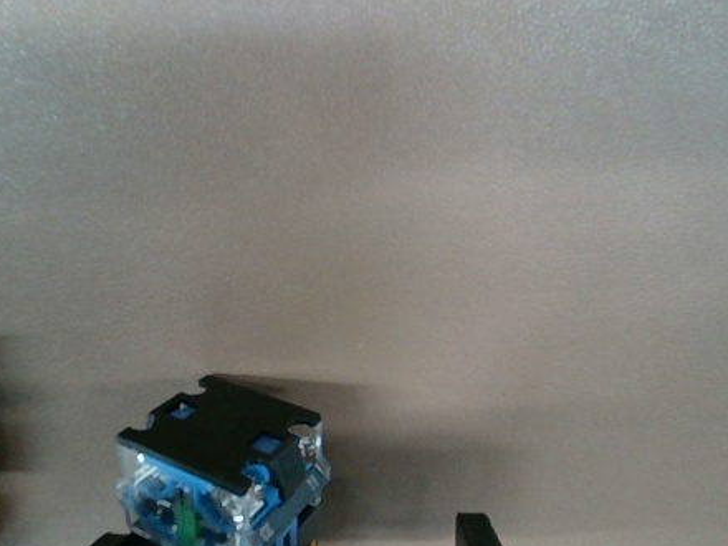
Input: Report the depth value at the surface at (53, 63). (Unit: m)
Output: Around 0.13 m
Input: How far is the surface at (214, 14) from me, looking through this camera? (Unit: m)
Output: Around 0.12 m
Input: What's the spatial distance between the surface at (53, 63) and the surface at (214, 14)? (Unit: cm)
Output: Around 3 cm
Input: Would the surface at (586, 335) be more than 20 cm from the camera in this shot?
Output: No
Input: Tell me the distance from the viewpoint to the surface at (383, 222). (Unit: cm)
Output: Around 14 cm
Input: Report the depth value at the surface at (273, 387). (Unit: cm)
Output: Around 15 cm
